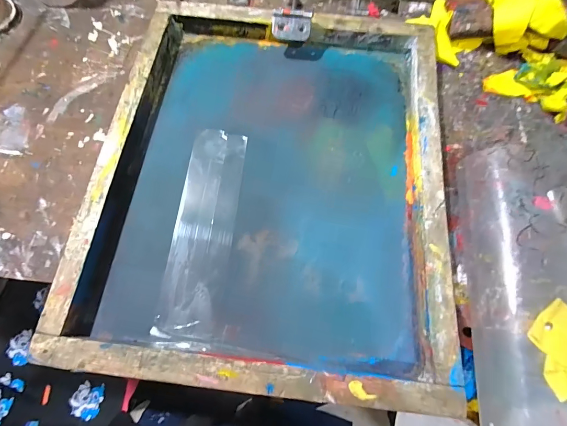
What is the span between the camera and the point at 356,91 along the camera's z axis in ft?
1.712

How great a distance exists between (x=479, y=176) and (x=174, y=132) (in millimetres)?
420

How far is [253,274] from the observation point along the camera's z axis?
1.346ft

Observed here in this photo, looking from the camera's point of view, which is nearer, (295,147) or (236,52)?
(295,147)

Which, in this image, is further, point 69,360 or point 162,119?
point 162,119

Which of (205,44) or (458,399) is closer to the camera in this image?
(458,399)

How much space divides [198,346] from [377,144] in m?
0.371

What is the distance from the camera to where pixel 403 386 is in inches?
13.25

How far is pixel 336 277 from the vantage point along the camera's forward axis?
1.348 feet

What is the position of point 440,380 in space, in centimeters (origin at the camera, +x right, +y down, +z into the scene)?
(16.3, 17.5, 34.2)

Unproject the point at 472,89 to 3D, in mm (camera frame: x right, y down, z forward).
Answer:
(305, -199, 533)

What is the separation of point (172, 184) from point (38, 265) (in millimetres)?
197

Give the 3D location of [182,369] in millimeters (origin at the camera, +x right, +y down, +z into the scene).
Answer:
(-106, 163, 331)

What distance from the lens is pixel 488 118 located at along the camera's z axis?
1.683ft

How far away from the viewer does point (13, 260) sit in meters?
0.400

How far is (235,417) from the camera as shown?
427mm

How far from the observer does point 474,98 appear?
1.728ft

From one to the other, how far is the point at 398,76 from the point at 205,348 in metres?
0.503

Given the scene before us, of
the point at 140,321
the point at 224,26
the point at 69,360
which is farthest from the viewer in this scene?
the point at 224,26

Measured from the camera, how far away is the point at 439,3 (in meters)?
0.586

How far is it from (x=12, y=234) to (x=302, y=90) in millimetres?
464

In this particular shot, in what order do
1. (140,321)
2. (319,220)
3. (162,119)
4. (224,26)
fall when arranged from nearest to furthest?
(140,321), (319,220), (162,119), (224,26)

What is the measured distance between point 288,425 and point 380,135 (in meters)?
0.432
